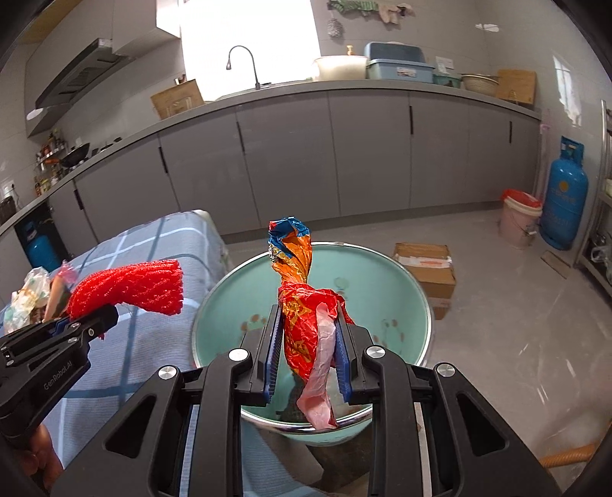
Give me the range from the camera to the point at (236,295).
~26.0 cm.
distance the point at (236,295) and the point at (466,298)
~86.9 cm.
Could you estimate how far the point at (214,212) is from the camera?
~119.4 cm.
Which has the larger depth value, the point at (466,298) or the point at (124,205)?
The point at (124,205).
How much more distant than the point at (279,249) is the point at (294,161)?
~90.1 cm.
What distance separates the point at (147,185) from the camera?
~106.9 cm.
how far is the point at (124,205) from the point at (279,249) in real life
~144.6 cm.
